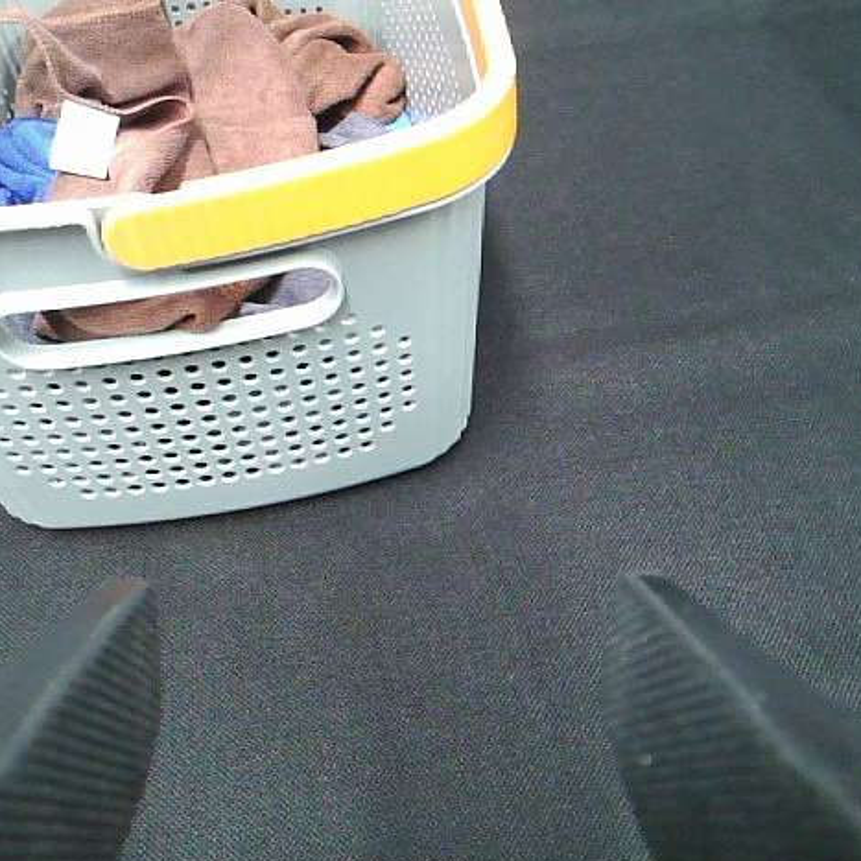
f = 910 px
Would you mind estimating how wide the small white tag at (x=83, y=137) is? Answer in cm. Approximately 2.7cm.
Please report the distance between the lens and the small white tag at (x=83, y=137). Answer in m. Approximately 0.437m.
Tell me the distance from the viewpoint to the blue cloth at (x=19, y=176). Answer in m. Approximately 0.478m.
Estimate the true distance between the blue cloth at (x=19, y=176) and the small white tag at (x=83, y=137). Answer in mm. Approximately 62mm.
